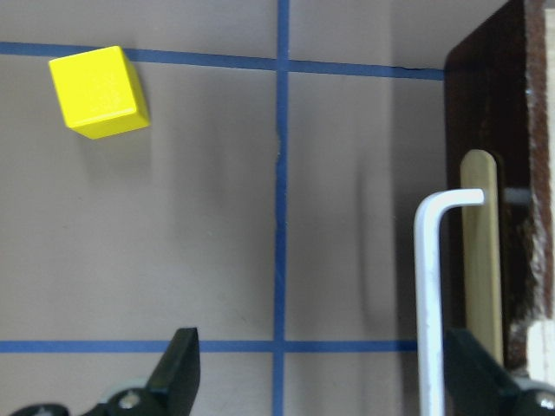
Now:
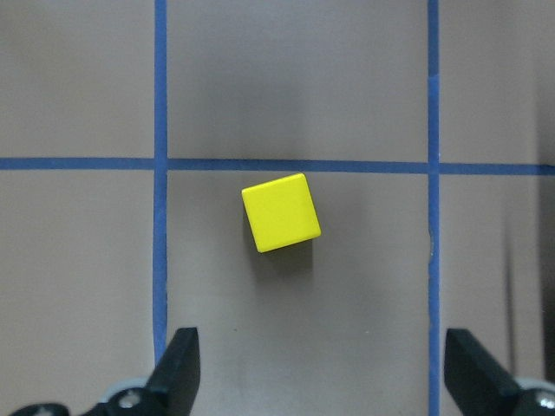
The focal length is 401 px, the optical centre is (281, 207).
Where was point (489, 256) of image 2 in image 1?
[339, 158]
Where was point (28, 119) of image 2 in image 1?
out of view
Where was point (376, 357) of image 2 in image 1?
[217, 259]
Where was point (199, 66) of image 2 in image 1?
out of view
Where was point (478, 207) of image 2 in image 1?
[329, 107]
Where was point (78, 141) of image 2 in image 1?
out of view
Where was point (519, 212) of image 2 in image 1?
[371, 114]
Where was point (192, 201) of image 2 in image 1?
[19, 89]
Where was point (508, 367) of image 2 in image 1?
[358, 274]
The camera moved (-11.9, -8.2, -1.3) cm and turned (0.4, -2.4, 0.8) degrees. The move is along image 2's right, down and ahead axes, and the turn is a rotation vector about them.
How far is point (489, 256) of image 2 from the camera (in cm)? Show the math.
Match in image 1: (339, 158)
Lens distortion: small
Corrected for the turn = (339, 158) rotated by (-0.4, 2.4, -0.8) degrees = (356, 160)
Disparity in x = 356 - 489 = -133 px
Pixels from centre = 356 - 281 = 75 px
Depth = (focal length · move right - pixels from centre · move ahead) / disparity = (401 · (-11.9) - 75 · (-1.3)) / (-133) = (-4771.9 - (-97.5)) / (-133) = -4674.4 / (-133) = 35.1 cm
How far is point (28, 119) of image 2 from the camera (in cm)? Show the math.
Match in image 1: out of view, so can't triangulate
Depth ≈ 32.6 cm
